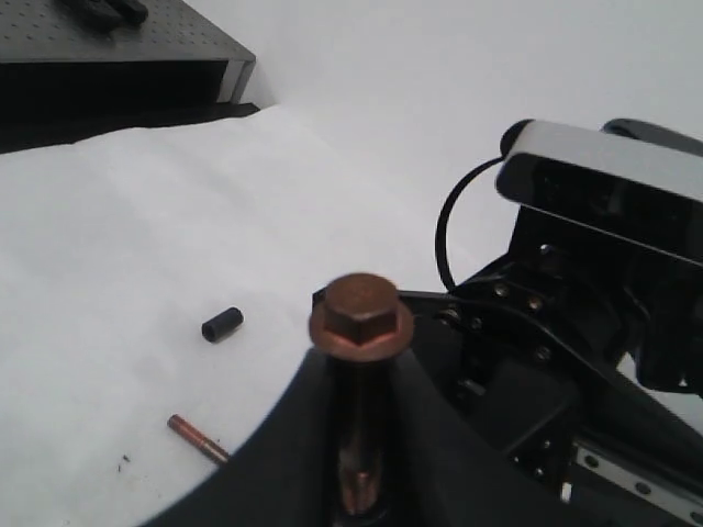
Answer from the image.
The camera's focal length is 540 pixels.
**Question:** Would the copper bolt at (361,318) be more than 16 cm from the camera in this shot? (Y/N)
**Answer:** N.

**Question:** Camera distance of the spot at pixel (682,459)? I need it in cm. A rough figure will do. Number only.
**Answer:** 16

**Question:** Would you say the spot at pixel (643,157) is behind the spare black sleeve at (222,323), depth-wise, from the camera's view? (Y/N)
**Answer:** N.

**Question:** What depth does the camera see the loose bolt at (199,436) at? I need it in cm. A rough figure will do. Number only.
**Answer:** 36

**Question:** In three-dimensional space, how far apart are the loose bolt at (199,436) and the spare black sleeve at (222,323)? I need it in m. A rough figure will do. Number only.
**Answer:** 0.10

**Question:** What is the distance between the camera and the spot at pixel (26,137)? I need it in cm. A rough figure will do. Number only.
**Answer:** 53

